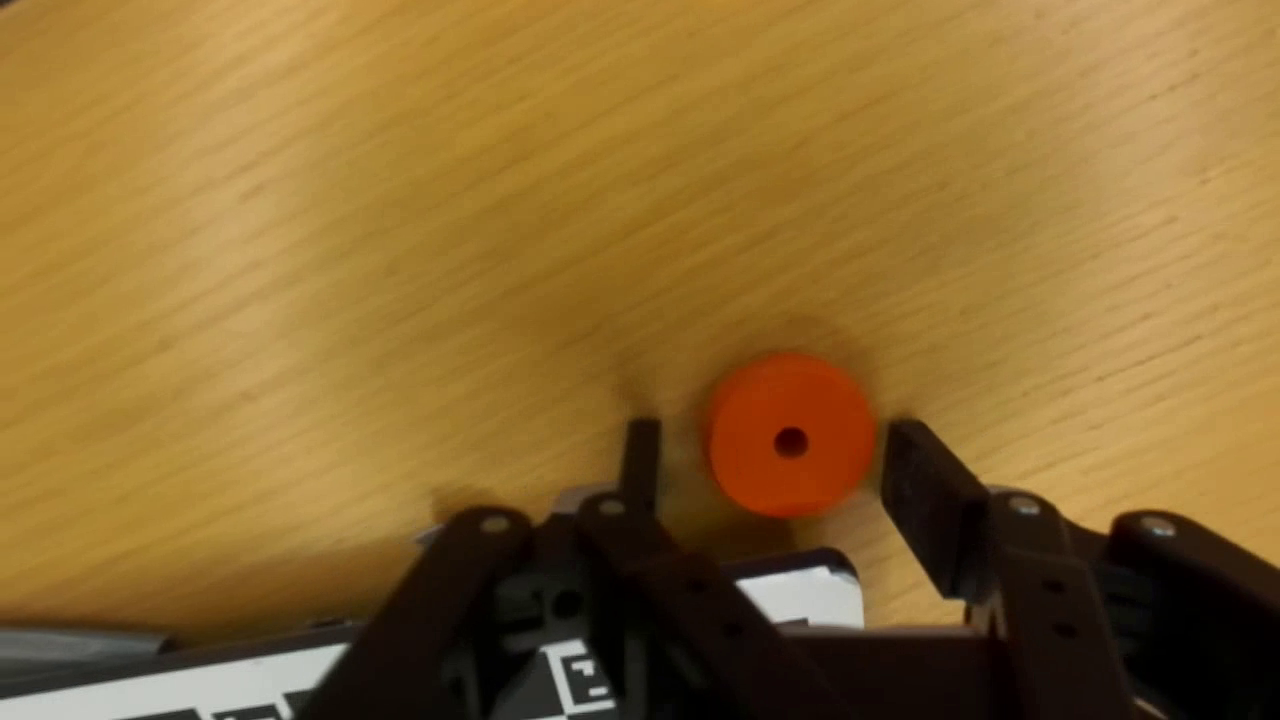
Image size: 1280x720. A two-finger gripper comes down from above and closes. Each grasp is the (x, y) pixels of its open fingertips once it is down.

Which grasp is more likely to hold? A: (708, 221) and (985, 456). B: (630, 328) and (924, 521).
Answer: B

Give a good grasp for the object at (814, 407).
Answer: [[667, 484], [908, 372]]

